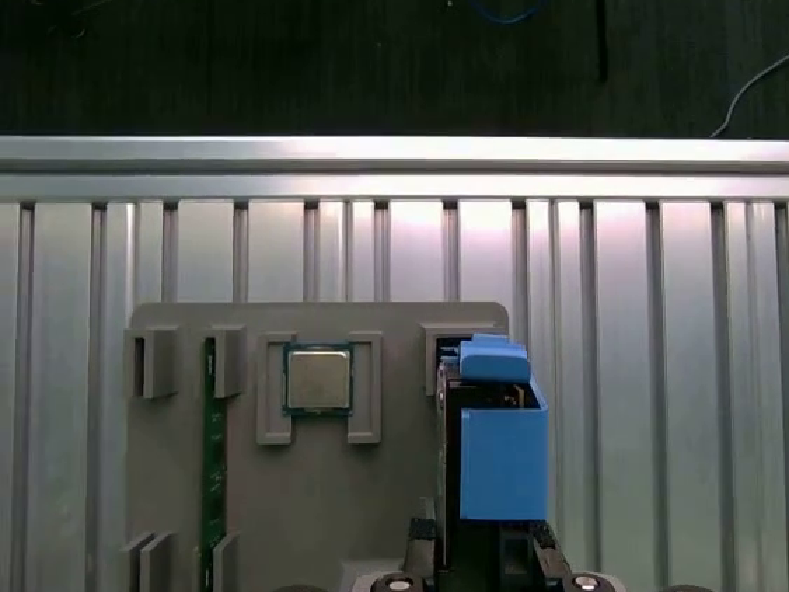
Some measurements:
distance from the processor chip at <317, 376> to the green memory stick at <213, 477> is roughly 7 cm
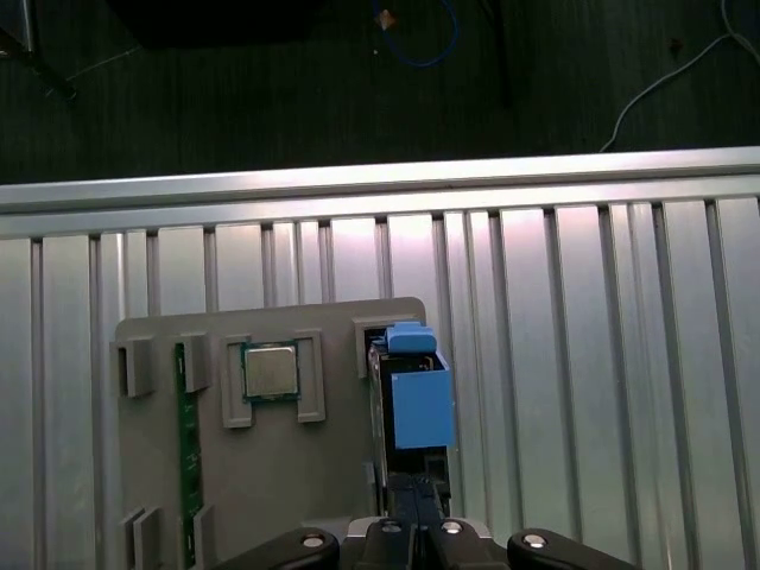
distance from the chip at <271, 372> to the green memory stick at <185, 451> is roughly 7 cm
